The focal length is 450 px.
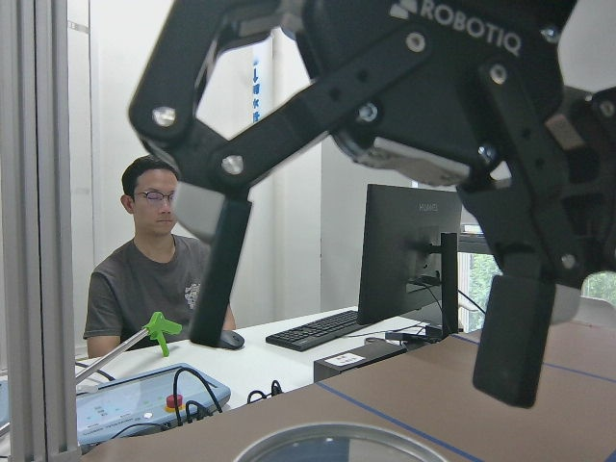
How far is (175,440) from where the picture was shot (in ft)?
1.859

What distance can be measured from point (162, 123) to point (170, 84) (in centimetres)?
1.0

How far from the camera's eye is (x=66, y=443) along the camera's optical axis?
48.9 centimetres

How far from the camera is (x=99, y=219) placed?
2.289 m

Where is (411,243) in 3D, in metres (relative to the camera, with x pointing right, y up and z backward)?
(0.263, -0.028, -1.138)

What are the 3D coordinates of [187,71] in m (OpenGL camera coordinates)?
(-0.031, 0.041, -0.114)

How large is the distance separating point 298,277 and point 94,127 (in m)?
1.319

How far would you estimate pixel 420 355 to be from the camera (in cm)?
89.1

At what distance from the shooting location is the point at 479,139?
0.417 ft

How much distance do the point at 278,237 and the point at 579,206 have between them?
2.487m

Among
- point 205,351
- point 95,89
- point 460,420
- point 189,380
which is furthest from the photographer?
point 95,89

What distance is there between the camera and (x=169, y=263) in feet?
5.003

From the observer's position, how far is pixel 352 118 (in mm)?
118

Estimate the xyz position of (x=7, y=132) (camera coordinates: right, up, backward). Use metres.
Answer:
(-0.302, 0.101, -0.447)

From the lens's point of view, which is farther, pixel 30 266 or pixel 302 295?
pixel 302 295

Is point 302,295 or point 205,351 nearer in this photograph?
point 205,351

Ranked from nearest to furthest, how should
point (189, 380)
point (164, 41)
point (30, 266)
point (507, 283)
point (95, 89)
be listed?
1. point (164, 41)
2. point (507, 283)
3. point (30, 266)
4. point (189, 380)
5. point (95, 89)

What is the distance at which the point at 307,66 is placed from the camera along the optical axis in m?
0.123

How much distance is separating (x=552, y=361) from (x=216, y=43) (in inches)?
37.04

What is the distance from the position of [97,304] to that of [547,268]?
4.738 ft

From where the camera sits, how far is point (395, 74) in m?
0.117

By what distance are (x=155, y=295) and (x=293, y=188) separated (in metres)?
1.222

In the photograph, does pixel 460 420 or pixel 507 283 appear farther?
pixel 460 420
